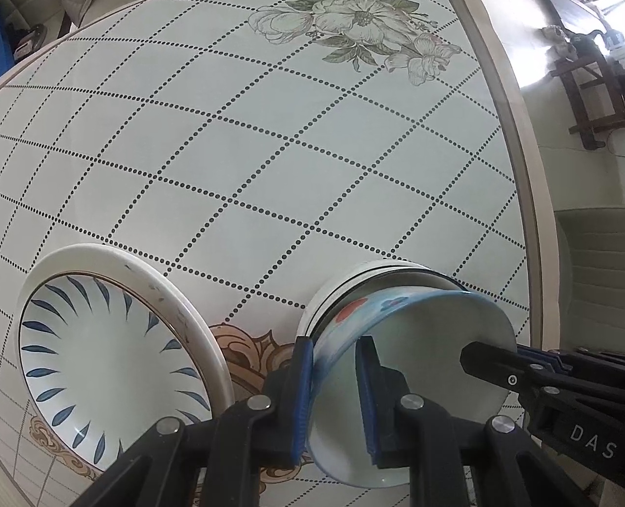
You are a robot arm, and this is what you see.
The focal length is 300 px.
Q: Check whether the distance from the camera to point (564, 259) is below 60 inches. Format: JSON
A: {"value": true}
Q: Which is the closer of the two, point (216, 21) or point (566, 140)? Format: JSON
A: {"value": "point (216, 21)"}
Q: Identify whichever of point (514, 204) and point (102, 301) lies farther from the camera. Format: JSON
A: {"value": "point (514, 204)"}
